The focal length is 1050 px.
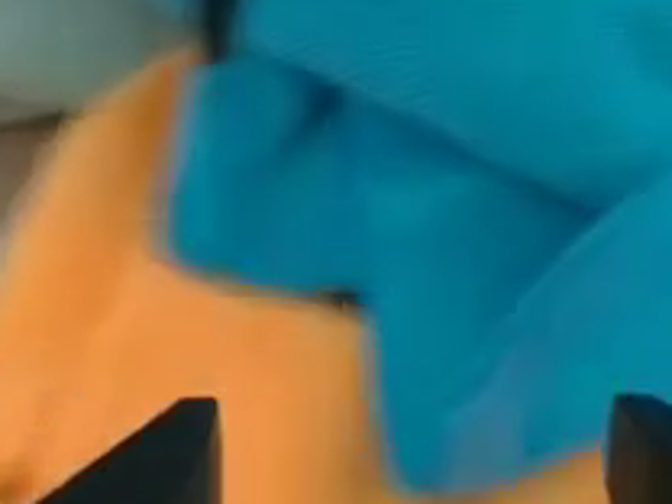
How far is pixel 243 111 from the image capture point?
0.243 meters

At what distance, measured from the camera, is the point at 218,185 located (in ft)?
0.791

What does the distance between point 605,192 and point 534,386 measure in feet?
0.156

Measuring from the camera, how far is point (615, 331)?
0.209 m

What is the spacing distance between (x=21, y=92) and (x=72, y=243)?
0.050m

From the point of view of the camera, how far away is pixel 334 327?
228mm

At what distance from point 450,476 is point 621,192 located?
7.2cm

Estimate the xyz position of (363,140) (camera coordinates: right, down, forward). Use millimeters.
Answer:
(6, -25, 238)

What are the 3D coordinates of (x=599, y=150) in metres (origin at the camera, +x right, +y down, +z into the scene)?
(0.056, -0.022, 0.224)

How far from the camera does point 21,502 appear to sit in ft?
0.699

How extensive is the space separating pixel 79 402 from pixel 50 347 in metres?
0.017

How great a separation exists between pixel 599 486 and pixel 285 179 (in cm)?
9.6

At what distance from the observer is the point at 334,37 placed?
0.761 feet

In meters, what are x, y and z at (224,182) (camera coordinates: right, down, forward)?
(-0.026, -0.016, 0.241)

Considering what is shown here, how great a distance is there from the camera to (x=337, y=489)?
0.207 meters

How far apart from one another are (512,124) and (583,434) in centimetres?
6.7

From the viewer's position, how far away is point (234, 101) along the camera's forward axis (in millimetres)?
243

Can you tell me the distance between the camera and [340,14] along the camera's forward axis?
9.12 inches
